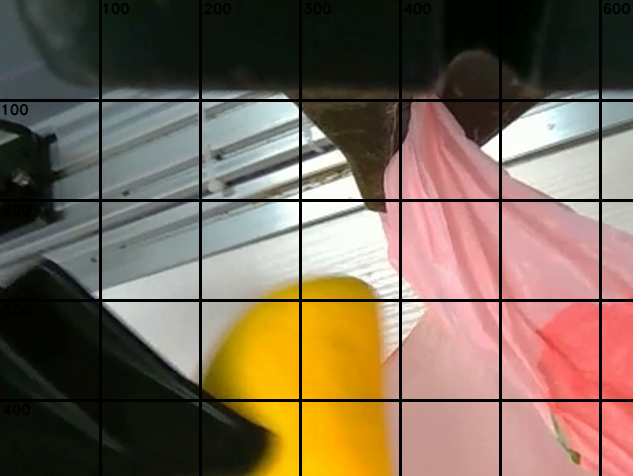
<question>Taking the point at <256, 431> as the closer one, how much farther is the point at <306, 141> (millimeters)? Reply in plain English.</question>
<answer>It's 228 millimetres farther away.</answer>
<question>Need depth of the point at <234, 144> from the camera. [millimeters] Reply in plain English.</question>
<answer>418 millimetres.</answer>
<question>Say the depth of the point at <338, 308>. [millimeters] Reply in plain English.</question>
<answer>Maybe 202 millimetres.</answer>
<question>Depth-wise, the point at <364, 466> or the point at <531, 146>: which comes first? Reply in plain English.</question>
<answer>The point at <364, 466> is in front.</answer>
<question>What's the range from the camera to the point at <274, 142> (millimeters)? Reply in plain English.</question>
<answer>It's about 405 millimetres away.</answer>
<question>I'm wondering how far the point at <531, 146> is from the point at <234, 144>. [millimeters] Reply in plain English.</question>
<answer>Estimated: 183 millimetres.</answer>
